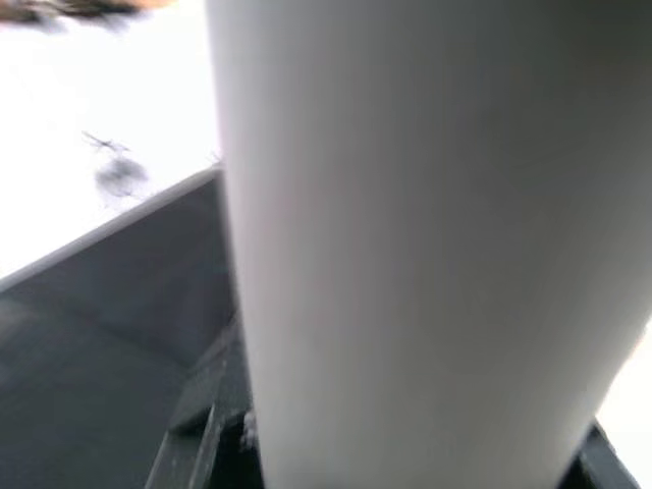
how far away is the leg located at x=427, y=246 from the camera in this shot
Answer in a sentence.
The z-distance from the camera to the leg located at x=427, y=246 is 45 millimeters.
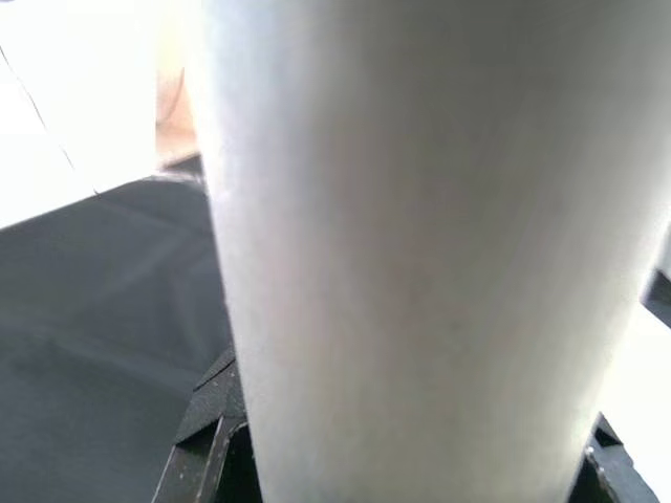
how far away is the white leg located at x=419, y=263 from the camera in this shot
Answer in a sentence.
The z-distance from the camera to the white leg located at x=419, y=263 is 44 millimeters.
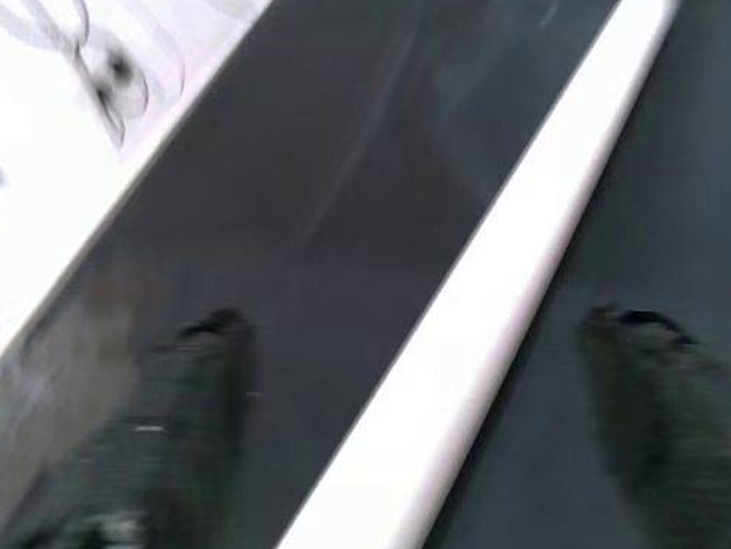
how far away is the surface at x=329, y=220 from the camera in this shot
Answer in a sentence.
The z-distance from the camera to the surface at x=329, y=220 is 285 millimeters.
